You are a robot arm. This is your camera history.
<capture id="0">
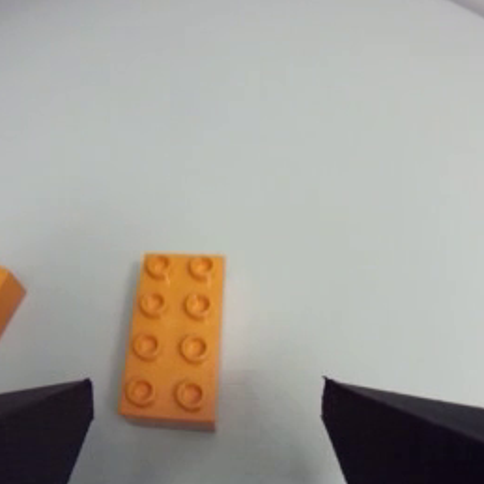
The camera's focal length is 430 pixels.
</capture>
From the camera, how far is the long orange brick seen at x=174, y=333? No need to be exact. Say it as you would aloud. Fourteen centimetres.
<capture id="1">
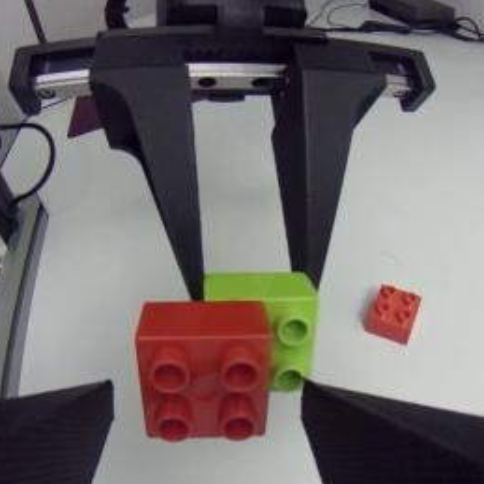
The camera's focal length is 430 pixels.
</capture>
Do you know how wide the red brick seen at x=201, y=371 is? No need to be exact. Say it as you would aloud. Three centimetres.
